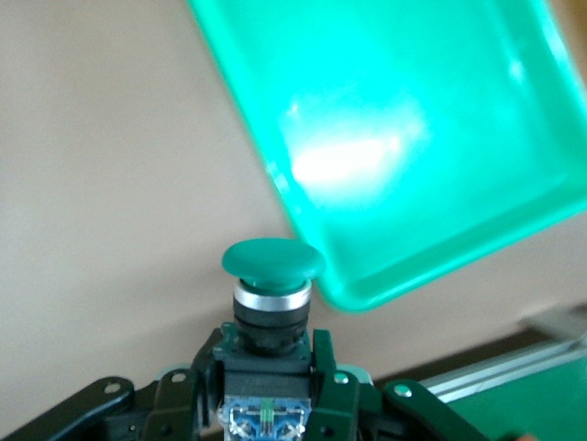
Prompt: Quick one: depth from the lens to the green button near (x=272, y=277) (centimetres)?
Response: Close to 12.9 centimetres.

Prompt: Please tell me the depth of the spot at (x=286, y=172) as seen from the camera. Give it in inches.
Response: 11.5 inches, roughly.

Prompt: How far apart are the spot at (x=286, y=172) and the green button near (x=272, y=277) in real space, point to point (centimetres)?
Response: Somewhere around 17.4 centimetres.

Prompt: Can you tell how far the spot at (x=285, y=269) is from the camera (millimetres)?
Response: That's 131 millimetres.

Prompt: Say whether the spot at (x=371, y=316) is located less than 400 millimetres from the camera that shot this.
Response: yes

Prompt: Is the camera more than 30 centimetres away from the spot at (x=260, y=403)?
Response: no

